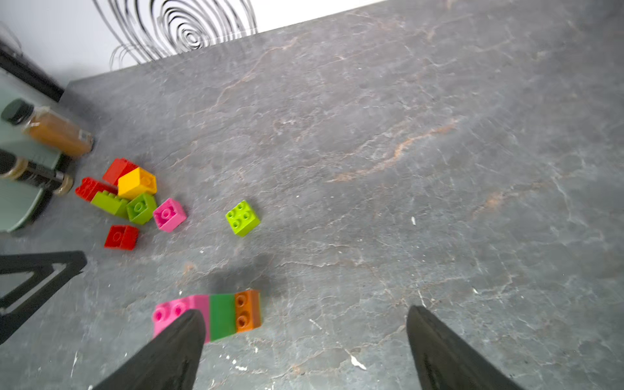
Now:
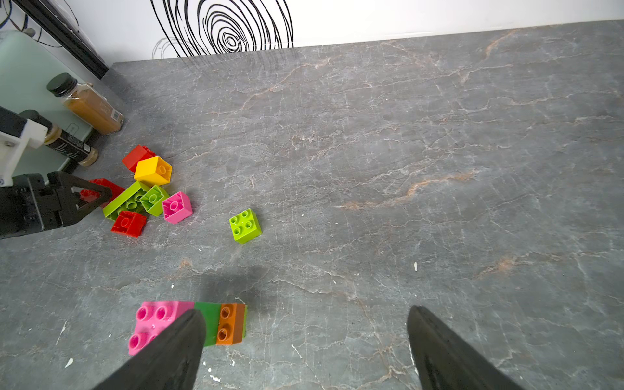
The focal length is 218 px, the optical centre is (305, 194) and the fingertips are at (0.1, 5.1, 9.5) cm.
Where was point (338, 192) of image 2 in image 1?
[329, 167]
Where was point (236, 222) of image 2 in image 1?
[233, 216]
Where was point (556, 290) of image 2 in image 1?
[541, 213]
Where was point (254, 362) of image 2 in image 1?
[276, 344]
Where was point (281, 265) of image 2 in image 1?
[285, 248]
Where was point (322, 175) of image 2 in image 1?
[310, 154]
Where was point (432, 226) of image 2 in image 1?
[423, 180]
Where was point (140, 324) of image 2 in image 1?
[159, 325]
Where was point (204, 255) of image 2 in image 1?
[207, 255]
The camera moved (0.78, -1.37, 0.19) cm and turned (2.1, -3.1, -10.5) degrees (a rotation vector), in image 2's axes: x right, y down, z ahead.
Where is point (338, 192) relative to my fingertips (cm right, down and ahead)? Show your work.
In image 1: (329, 167)
Lens distortion: small, but non-square pixels can throw off triangulation
Depth by eye ~ 29.8 cm
Right of the camera = (x - centre x) * depth / focal length = (338 - 305) * 29.8 / 218 = 4.5 cm
Down from the camera = (y - centre y) * depth / focal length = (192 - 194) * 29.8 / 218 = -0.3 cm
From the fingertips = (right, down, depth) - fingertips = (4.5, -0.3, 29.8) - (0.1, 5.1, 9.5) = (4.4, -5.4, 20.3) cm
Between the fingers? no
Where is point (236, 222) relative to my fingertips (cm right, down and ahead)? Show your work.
In image 1: (233, 216)
Lens distortion: small, but non-square pixels can throw off triangulation
Depth by eye ~ 28.5 cm
Right of the camera ~ -9.1 cm
Down from the camera ~ 3.4 cm
From the fingertips = (right, down, depth) - fingertips = (-9.1, 3.4, 28.5) - (0.1, 5.1, 9.5) = (-9.2, -1.7, 19.0) cm
Between the fingers? no
